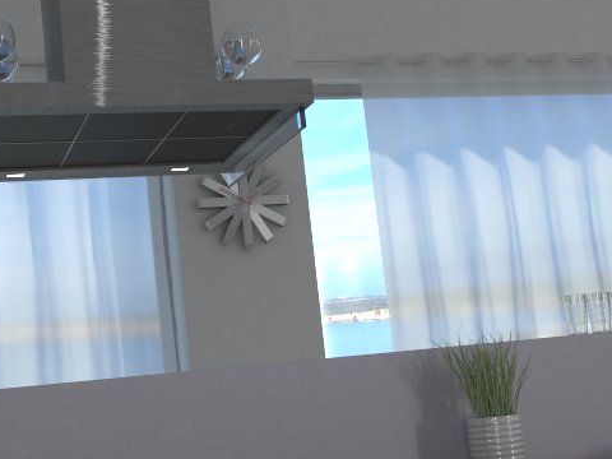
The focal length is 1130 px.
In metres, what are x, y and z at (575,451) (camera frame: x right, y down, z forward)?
(0.77, 0.64, 3.24)

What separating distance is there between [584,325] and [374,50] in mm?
3612

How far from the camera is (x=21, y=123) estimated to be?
10.3 feet

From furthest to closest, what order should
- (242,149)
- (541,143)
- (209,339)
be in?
(541,143) → (209,339) → (242,149)

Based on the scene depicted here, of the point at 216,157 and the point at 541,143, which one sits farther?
the point at 541,143

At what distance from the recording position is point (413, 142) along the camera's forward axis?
660cm

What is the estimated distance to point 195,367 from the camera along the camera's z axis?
19.2 feet

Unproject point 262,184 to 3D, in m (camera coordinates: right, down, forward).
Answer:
(-0.24, -0.24, 6.09)

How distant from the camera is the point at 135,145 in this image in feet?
11.7

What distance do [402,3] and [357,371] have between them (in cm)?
414

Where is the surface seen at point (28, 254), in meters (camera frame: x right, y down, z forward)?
(-1.41, 0.13, 5.71)

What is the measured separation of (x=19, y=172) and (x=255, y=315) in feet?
8.15

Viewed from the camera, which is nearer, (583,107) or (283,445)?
(283,445)

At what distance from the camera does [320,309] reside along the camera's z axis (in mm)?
6428

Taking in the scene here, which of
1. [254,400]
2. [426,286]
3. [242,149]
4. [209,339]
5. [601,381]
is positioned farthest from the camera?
[426,286]

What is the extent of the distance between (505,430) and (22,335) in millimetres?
3321

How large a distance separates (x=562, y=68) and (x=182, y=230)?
2.61 metres

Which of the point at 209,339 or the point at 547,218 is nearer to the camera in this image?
the point at 209,339

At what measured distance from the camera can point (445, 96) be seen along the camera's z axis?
6678mm

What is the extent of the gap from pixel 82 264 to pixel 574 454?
323 cm

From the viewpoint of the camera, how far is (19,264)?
570 cm

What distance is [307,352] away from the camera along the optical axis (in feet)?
19.9

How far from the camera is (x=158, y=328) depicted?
5868mm
